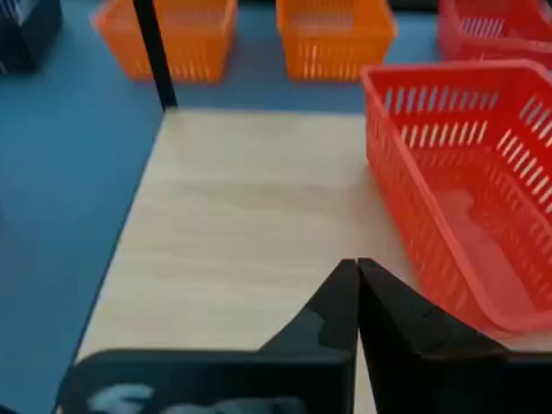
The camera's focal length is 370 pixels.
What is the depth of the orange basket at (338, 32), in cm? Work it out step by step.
Physical size ≈ 10.3 cm
Edges: (282, 40), (391, 40)
Size in the image = 391 - 282 = 109 px
Depth = focal length × physical size / size in the image = 370 × 10.3 / 109 = 35.0 cm
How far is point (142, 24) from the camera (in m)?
0.21
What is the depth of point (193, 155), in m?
0.23
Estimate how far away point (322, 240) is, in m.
0.20
